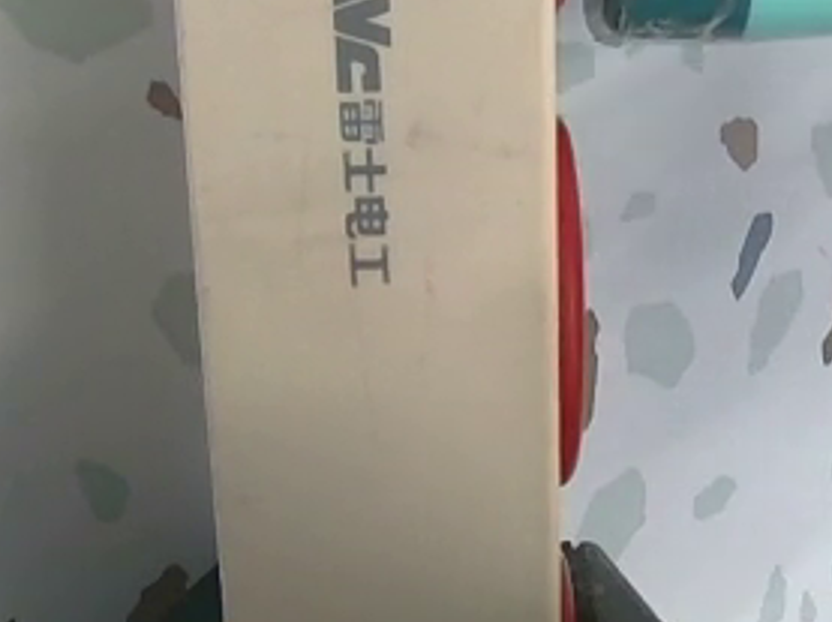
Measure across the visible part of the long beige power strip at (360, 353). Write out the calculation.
Physical size ≈ 2.7 cm
Opposite edges: (204, 357), (553, 350)
Apparent size = sqrt((553 - 204)^2 + (357 - 350)^2) = 349 px
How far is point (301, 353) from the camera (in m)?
0.091
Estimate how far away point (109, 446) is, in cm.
13.5
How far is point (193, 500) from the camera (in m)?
0.143
